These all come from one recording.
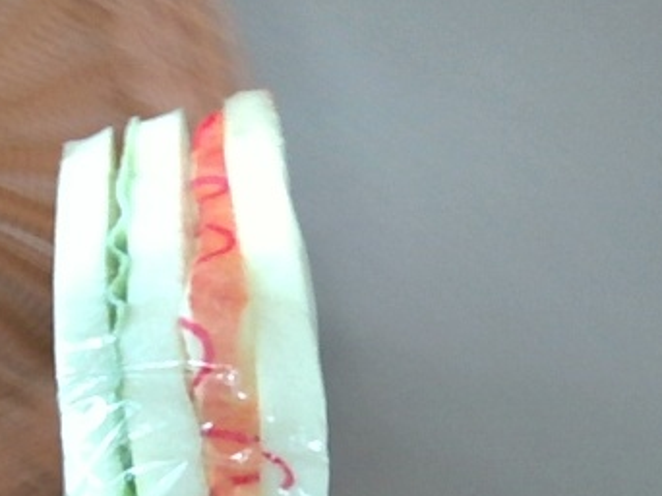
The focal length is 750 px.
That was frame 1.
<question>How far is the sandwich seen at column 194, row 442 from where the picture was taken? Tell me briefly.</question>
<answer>About 11.9 cm from the camera.</answer>
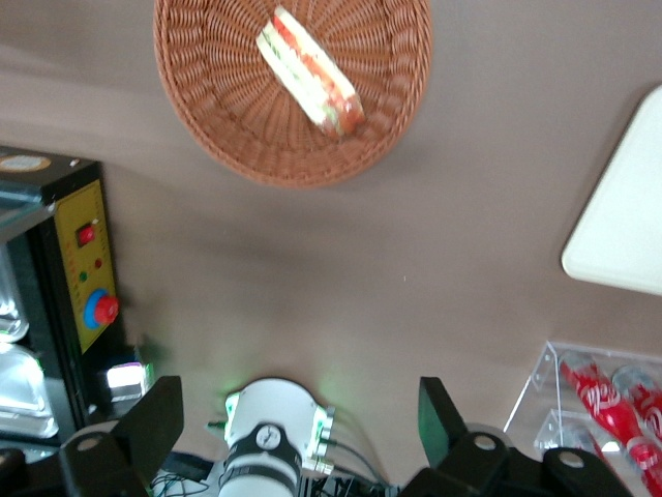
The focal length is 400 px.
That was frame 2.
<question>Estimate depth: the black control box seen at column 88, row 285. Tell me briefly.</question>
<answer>Somewhere near 54.9 cm.</answer>
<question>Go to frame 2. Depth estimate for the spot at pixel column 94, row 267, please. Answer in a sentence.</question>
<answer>Its depth is about 56.0 cm.</answer>
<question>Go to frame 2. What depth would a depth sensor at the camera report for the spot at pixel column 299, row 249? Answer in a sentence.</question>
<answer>I'd estimate 59.3 cm.</answer>
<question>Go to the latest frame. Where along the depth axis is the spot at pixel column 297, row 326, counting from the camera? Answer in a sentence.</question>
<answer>It's roughly 65.9 cm from the lens.</answer>
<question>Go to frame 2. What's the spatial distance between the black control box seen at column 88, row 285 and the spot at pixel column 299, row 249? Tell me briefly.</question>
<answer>Just about 29.5 cm.</answer>
